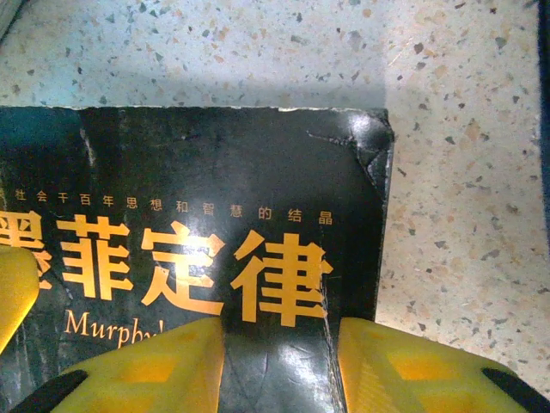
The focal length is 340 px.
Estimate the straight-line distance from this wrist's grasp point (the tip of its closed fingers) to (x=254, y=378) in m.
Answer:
0.019

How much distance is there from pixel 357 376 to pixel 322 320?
0.065 ft

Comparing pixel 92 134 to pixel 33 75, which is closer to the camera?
pixel 92 134

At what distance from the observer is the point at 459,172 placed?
3.66 inches

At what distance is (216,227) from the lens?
0.094 m

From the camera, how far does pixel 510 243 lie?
0.093 meters

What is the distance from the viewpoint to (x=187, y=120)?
89 mm

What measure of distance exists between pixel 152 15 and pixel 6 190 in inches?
2.88

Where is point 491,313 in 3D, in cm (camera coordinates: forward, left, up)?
(9.8, -6.3, -3.0)

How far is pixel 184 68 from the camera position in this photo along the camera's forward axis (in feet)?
0.344

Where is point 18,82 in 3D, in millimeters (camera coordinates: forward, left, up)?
(119, 92, 45)

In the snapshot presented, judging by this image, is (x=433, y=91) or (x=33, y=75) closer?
(x=433, y=91)

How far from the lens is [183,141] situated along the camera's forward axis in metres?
0.091

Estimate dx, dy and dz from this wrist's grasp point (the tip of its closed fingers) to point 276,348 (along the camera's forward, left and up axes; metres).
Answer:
(0.004, 0.001, -0.006)

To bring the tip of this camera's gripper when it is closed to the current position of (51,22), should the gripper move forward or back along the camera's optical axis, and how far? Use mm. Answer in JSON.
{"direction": "forward", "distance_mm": 19}

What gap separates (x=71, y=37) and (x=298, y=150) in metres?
0.089

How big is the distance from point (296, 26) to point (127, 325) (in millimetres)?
105

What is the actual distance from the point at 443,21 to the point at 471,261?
66 mm

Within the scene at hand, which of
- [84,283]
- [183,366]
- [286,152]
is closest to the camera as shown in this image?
[183,366]

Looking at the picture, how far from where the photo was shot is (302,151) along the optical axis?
85mm

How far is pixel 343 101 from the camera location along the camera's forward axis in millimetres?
96

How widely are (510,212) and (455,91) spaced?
36 mm

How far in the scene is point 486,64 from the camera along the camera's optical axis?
0.087 m

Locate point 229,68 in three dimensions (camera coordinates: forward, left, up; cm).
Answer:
(10.2, 1.4, 4.3)

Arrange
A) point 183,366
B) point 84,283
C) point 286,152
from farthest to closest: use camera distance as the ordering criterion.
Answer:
point 84,283 > point 286,152 > point 183,366

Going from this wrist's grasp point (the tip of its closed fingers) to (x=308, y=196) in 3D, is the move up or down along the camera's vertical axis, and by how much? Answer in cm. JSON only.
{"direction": "up", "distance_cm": 3.8}

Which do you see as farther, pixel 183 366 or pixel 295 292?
pixel 295 292
